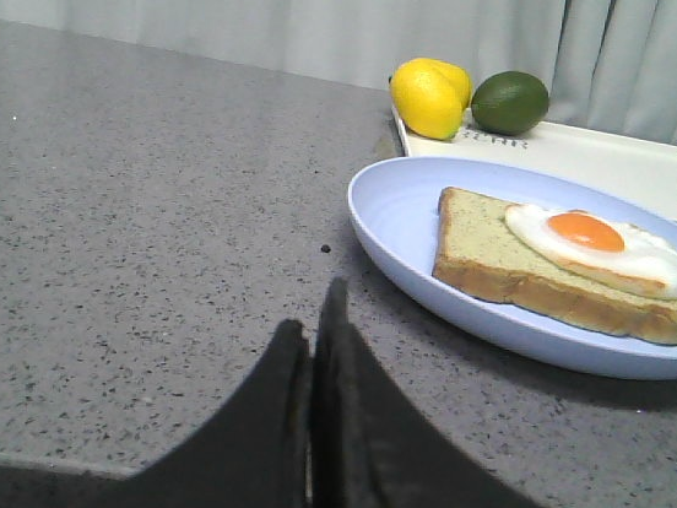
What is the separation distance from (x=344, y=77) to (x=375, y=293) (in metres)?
0.519

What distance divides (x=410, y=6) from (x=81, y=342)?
62.5 cm

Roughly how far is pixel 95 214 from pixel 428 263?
7.25 inches

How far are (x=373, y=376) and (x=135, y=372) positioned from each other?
154mm

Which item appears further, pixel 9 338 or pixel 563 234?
pixel 563 234

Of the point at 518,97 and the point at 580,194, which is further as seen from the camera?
the point at 518,97

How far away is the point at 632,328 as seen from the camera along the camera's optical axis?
30.0cm

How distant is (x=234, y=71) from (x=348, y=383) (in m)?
0.668

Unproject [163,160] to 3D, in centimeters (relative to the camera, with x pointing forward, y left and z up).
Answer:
(41.2, 12.1, 6.5)

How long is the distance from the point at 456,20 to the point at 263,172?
43.2 centimetres

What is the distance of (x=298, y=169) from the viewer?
0.444m

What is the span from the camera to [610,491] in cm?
21.5

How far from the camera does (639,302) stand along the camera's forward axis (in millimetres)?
296

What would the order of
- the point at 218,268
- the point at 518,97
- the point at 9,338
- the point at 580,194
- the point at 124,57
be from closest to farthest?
the point at 9,338 → the point at 218,268 → the point at 580,194 → the point at 518,97 → the point at 124,57

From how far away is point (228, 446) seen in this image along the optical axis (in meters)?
0.070

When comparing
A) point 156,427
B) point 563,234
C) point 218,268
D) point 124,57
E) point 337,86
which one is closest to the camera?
point 156,427

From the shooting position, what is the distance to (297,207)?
0.382 m

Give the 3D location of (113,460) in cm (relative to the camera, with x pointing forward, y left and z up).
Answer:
(18.6, 6.9, -6.3)

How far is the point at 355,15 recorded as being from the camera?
28.62 inches

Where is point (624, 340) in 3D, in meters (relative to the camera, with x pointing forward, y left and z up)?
(0.303, -0.140, -0.042)

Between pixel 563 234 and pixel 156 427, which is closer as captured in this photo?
pixel 156 427

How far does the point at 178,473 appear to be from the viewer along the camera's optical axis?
63 millimetres

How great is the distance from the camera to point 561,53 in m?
0.751
